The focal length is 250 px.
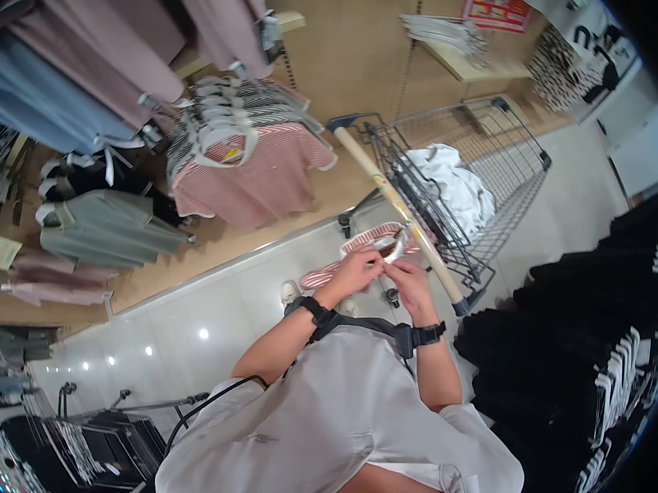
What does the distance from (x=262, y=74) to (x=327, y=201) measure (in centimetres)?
106.4

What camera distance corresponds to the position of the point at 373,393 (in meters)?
0.301

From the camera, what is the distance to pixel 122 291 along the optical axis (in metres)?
1.386

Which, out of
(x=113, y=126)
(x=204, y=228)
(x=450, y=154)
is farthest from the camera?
(x=204, y=228)

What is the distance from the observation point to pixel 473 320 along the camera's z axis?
129.7 cm

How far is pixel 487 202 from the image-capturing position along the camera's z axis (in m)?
0.847

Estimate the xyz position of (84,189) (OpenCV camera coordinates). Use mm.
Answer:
(-775, -189, 501)

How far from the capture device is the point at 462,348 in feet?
4.249

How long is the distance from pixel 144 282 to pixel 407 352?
172.3cm

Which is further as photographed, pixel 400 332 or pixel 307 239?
pixel 307 239

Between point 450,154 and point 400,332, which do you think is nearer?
point 400,332

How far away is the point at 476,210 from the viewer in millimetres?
855

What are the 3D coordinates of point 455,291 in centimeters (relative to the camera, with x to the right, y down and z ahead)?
(25.4, 8.8, 45.4)

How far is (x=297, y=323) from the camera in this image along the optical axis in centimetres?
41.8

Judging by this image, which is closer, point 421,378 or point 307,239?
point 421,378

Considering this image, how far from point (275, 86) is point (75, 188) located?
76.3 centimetres

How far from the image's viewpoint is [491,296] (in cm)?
135.5

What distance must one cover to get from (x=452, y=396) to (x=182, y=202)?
3.075 feet

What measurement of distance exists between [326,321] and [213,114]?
1.909 ft

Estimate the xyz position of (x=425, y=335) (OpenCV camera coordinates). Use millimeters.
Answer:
(184, 164, 429)

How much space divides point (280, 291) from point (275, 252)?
23.2 centimetres

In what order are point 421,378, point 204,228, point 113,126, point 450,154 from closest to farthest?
point 113,126 < point 421,378 < point 450,154 < point 204,228

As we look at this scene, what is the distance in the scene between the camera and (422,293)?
44.7 cm
